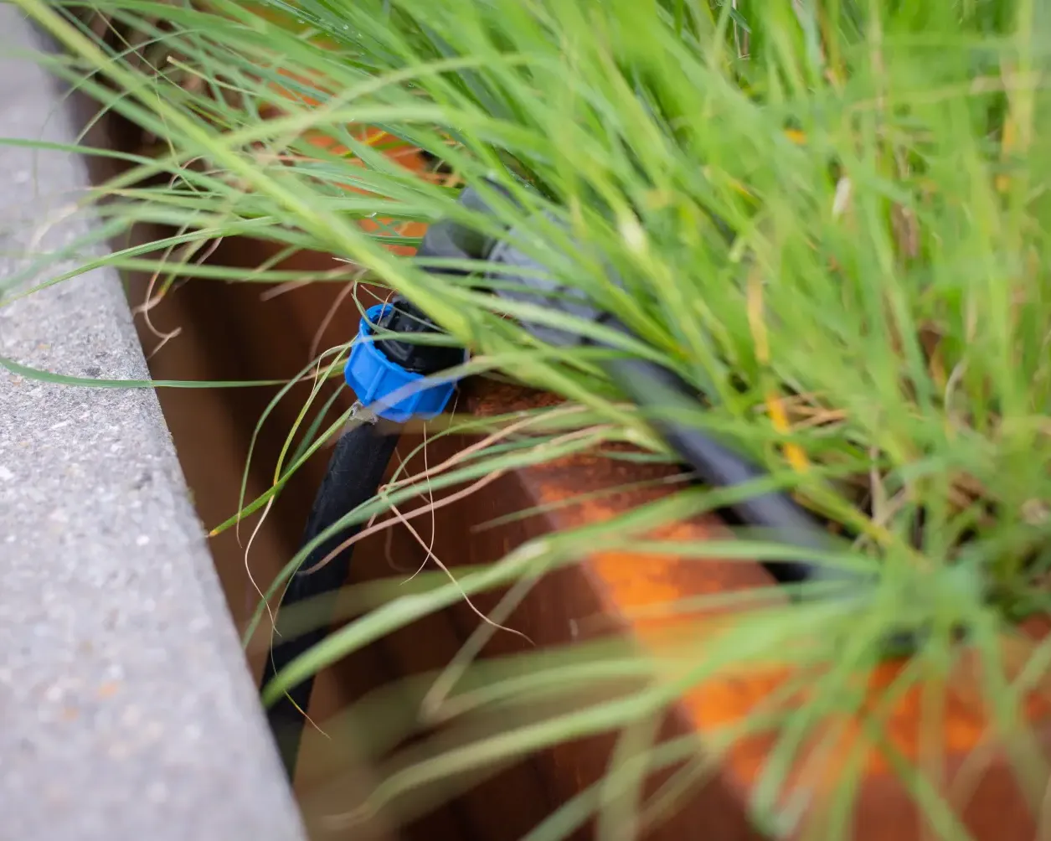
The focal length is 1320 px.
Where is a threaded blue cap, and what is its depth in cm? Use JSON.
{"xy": [390, 379], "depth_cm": 33.1}
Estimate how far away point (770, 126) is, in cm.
27.7
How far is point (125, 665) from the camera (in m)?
0.29
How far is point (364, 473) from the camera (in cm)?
34.9
